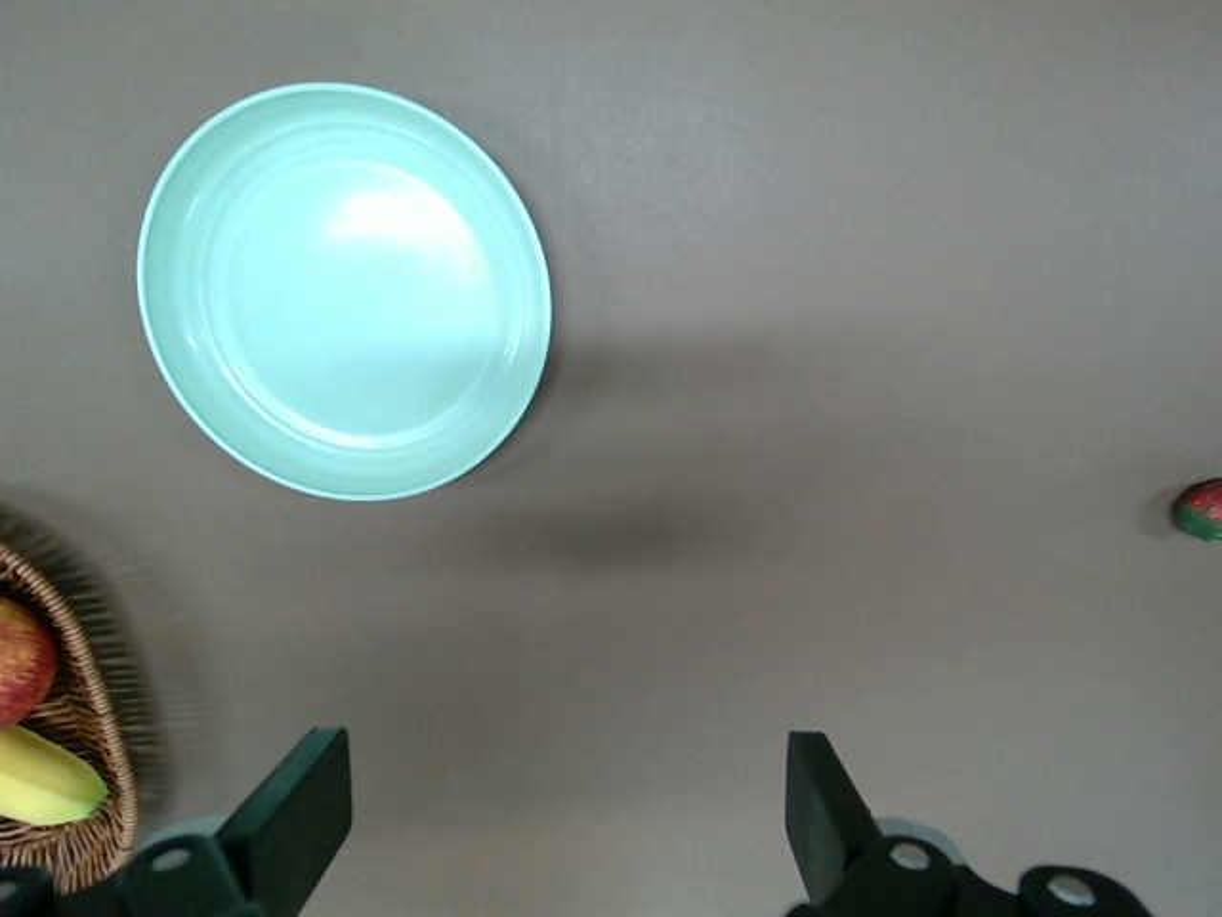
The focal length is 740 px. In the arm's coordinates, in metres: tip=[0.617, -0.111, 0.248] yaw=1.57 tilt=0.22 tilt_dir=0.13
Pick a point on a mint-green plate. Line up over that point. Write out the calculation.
Mint-green plate: at (346, 297)
Where the gripper would land: (583, 443)
Gap right in the picture ≈ -0.116 m
Gap up in the picture ≈ 0.082 m
Picture right, in the arm's axes = (cos(yaw), sin(yaw)) = (cos(1.57), sin(1.57)) = (0.001, 1.000)
Picture up, in the arm's axes = (-sin(yaw), cos(yaw)) = (-1.000, 0.001)
Move = gap right × picture right + gap up × picture up = -0.116 × (0.001, 1.000) + 0.082 × (-1.000, 0.001) = (-0.082, -0.116) m
Target = tip + move = (0.617, -0.111) + (-0.082, -0.116) = (0.535, -0.227) m
Length of the move = √((-0.082)² + (-0.116)²) = 0.142 m
Lined up to begin with (within 0.02 m)? 0.142 ≥ 0.02, so no
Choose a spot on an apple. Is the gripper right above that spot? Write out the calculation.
Apple: at (27, 644)
Where the gripper would land: (583, 443)
Gap right in the picture ≈ -0.289 m
Gap up in the picture ≈ -0.086 m
Picture right, in the arm's axes = (cos(yaw), sin(yaw)) = (cos(1.57), sin(1.57)) = (0.001, 1.000)
Picture up, in the arm's axes = (-sin(yaw), cos(yaw)) = (-1.000, 0.001)
Move = gap right × picture right + gap up × picture up = -0.289 × (0.001, 1.000) + (-0.086) × (-1.000, 0.001) = (0.086, -0.289) m
Target = tip + move = (0.617, -0.111) + (0.086, -0.289) = (0.703, -0.400) m
Length of the move = √(0.086² + (-0.289)²) = 0.302 m
Lined up (within 0.02 m)? 0.302 ≥ 0.02, so no
